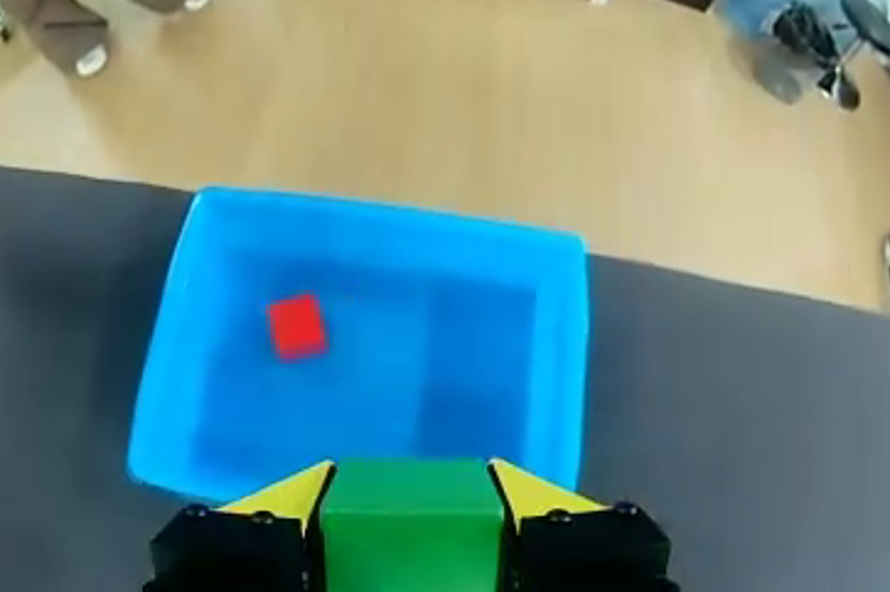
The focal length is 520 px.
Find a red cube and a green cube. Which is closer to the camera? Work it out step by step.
Red cube: pixel (301, 323), depth ≈ 29.5 cm
Green cube: pixel (409, 558), depth ≈ 8.6 cm
Depths: 8.6 < 29.5
Closer to the camera: green cube
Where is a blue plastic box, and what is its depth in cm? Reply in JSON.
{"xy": [170, 364], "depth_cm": 25.2}
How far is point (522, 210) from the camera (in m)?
1.183
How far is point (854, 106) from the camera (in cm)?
143.3
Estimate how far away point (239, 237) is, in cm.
30.9
